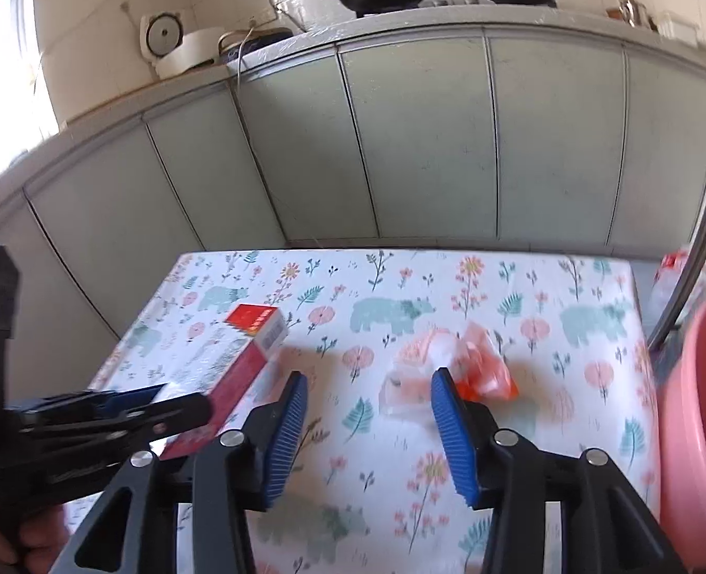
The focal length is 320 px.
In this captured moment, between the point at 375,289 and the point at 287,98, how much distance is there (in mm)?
836

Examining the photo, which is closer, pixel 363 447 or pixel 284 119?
pixel 363 447

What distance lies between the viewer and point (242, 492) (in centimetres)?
6.1

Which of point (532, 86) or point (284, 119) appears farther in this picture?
point (284, 119)

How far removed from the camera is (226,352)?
0.19 m

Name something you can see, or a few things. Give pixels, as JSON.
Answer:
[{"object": "pink bucket", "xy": [705, 445]}, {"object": "rice cooker", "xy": [175, 45]}]

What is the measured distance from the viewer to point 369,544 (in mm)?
131

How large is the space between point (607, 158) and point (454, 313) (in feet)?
2.78

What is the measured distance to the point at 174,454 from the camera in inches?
5.40

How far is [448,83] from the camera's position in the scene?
688mm

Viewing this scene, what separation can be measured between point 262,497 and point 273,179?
1.12 metres

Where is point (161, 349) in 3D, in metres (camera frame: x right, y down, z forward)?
(-0.202, 0.064, 0.290)

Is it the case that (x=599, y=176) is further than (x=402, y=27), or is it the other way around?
(x=599, y=176)

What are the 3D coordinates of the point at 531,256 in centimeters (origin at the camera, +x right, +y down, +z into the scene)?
(15.4, -2.7, 24.6)

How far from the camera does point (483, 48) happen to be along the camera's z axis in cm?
58.9

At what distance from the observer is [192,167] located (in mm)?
772

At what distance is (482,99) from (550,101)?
0.19m

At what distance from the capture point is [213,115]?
81.0 cm
